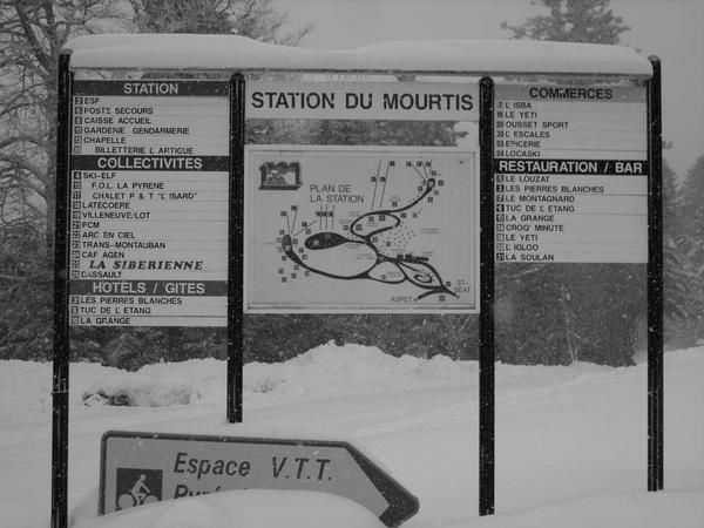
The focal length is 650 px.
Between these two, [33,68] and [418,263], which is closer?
[418,263]

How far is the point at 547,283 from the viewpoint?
28922 mm

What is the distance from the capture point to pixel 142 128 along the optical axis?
4875 mm

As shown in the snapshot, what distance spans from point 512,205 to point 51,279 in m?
16.6

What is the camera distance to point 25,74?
1866cm

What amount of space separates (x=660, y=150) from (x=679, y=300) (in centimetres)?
3532

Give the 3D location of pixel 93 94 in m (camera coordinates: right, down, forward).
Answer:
(-1.94, -1.27, 4.91)

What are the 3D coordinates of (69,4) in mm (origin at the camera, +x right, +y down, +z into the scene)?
(-8511, -7838, 19719)

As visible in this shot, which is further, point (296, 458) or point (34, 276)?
point (34, 276)

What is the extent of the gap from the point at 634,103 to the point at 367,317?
20359 millimetres

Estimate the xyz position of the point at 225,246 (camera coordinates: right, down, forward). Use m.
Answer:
(-0.95, -0.13, 4.92)

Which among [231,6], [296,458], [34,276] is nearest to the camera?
[296,458]

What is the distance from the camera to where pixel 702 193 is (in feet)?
166

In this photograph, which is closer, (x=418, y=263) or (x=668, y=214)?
(x=418, y=263)

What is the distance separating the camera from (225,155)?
488cm

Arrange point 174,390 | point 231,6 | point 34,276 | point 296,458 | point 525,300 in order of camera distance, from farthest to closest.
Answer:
1. point 525,300
2. point 231,6
3. point 34,276
4. point 174,390
5. point 296,458

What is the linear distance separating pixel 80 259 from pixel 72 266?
0.08 metres

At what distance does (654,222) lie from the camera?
4902 millimetres

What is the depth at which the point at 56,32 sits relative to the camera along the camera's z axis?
19938 millimetres

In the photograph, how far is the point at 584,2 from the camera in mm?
34469

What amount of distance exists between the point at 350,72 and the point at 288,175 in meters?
0.89

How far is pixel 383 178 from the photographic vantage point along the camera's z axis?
197 inches

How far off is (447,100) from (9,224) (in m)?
15.8
